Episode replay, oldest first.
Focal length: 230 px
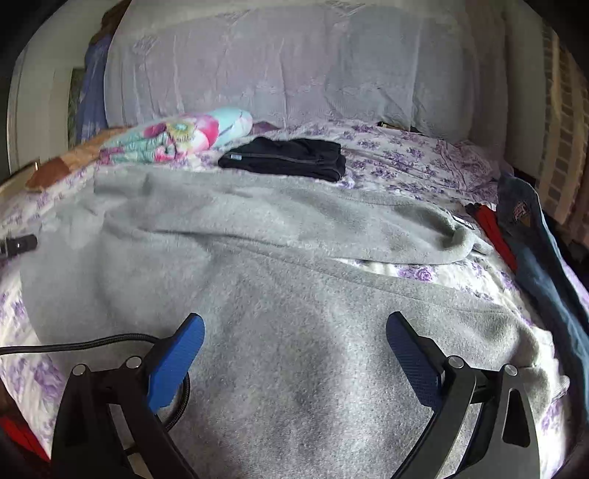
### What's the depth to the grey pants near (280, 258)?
0.194 m.

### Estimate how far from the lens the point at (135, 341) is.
0.117 m.

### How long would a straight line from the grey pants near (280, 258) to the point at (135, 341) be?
0.135 m.

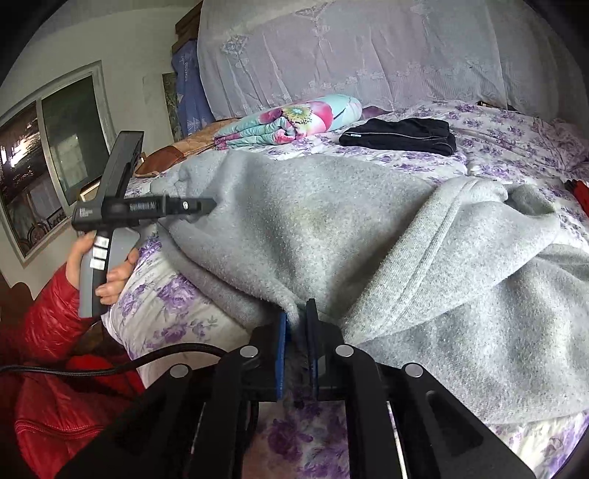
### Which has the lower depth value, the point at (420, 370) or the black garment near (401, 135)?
The point at (420, 370).

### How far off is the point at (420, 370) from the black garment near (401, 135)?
0.505 m.

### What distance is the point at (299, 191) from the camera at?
0.186 m.

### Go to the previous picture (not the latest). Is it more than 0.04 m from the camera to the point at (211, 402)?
Yes.

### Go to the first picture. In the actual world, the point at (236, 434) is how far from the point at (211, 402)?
0.023 m.

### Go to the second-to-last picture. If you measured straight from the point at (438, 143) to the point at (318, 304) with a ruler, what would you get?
0.764 m.

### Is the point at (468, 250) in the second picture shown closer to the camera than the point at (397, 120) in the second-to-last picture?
Yes.

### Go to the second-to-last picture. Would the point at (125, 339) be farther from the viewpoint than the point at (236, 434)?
Yes.

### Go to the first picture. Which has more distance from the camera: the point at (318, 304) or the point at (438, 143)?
The point at (438, 143).

